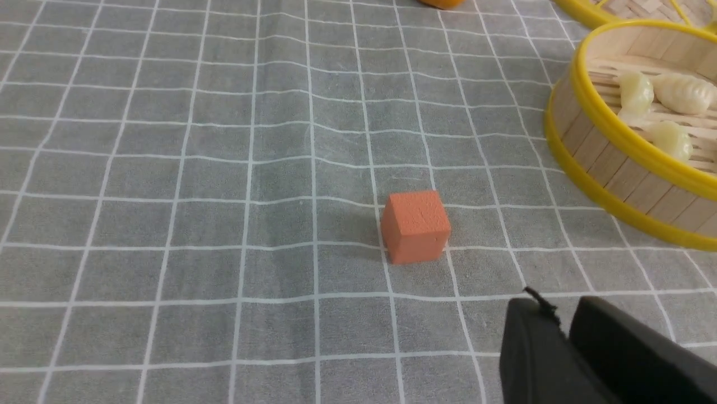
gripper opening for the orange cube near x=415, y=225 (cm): 5
